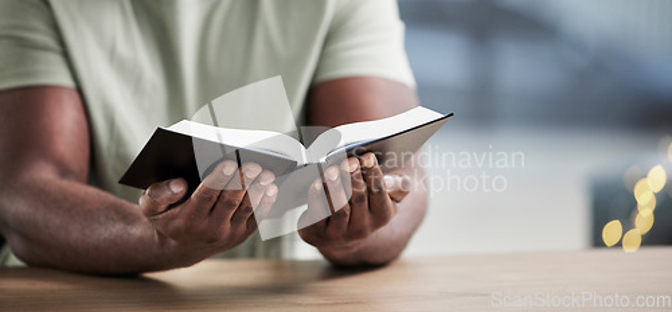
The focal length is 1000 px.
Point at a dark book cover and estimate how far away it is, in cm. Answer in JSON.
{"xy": [187, 167], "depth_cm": 93.3}
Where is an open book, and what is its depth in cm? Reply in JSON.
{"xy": [276, 147], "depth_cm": 89.2}
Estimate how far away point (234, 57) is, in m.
1.388
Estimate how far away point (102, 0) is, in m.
1.366
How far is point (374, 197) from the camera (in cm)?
97.6
